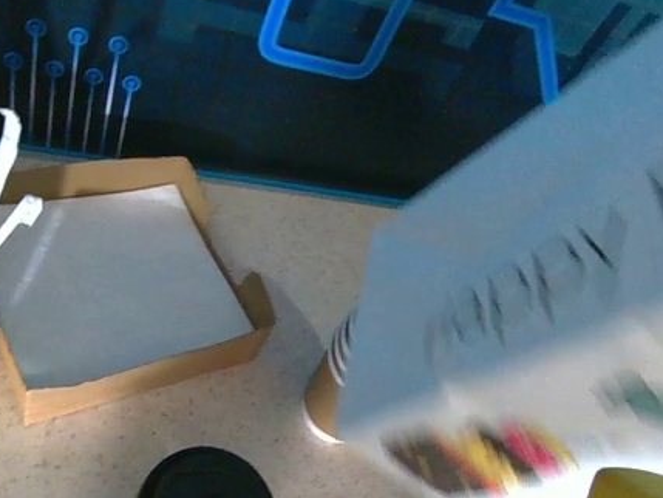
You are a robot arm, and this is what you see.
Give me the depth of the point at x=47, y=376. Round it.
44 centimeters

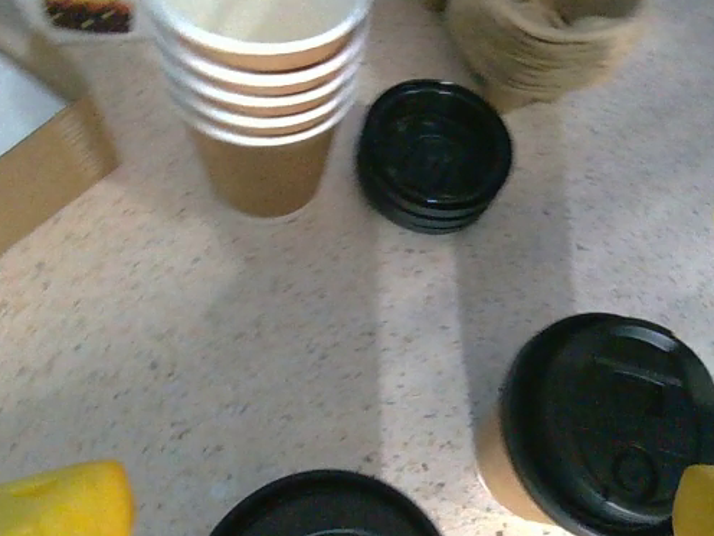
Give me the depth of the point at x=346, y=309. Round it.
31 centimeters

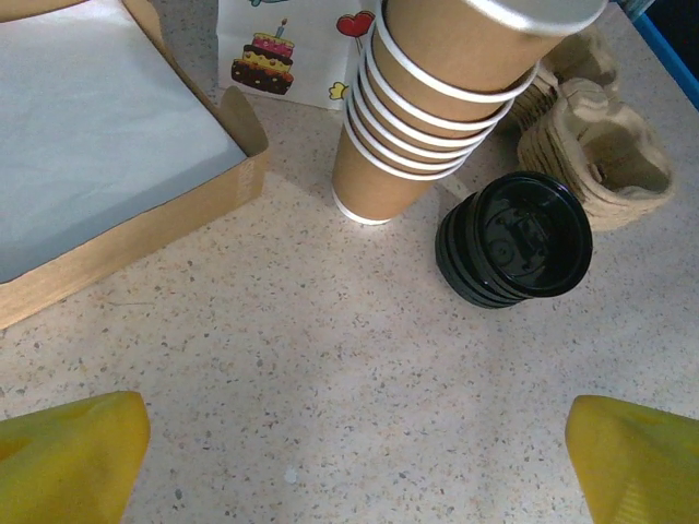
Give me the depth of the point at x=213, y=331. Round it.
28 centimeters

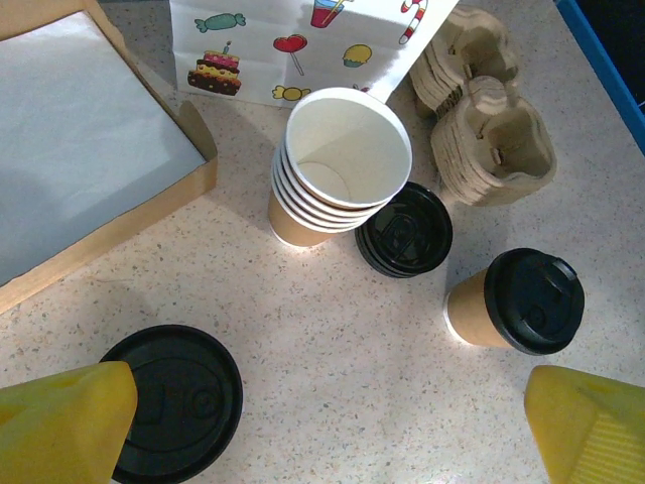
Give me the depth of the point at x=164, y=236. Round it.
34 centimeters

